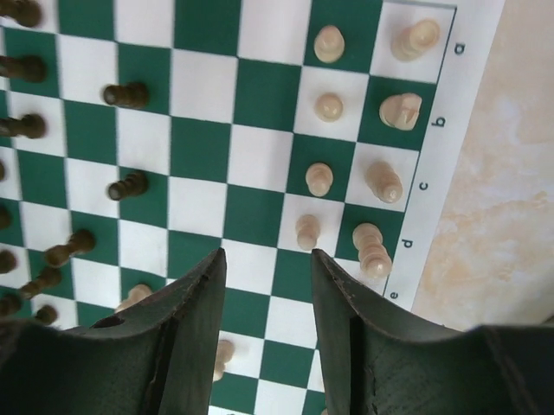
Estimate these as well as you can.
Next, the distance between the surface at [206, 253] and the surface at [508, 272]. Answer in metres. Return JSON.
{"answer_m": 0.193}
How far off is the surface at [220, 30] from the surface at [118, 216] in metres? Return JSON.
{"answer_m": 0.137}
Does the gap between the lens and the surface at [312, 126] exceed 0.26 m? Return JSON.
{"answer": false}
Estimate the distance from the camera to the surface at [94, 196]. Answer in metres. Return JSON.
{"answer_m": 0.228}
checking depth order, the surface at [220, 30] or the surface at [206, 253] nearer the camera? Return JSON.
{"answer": "surface at [220, 30]"}
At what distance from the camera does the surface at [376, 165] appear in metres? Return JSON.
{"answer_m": 0.196}
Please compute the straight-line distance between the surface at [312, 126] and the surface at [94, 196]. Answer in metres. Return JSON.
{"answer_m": 0.153}
